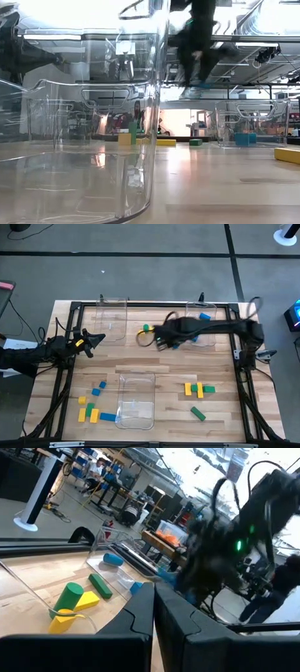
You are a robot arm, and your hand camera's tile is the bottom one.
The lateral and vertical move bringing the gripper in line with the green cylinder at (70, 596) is 11 cm left and 11 cm down.
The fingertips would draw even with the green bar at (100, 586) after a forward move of 34 cm.
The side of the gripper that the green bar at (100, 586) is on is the left.
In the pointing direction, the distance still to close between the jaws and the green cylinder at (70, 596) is 19 cm.
